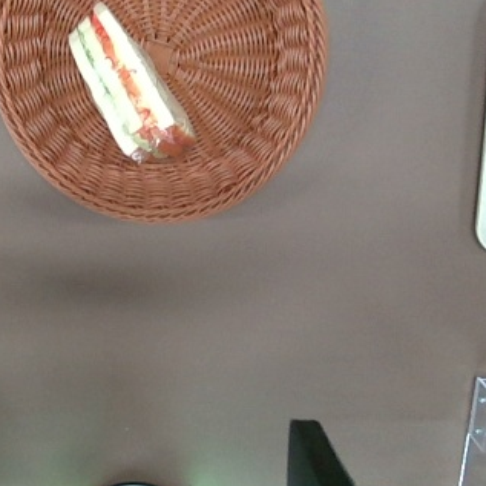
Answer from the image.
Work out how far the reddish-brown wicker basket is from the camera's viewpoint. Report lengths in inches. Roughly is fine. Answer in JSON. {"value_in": 21}
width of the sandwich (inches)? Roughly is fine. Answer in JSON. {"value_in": 2}
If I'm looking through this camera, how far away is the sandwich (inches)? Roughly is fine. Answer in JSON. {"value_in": 19}
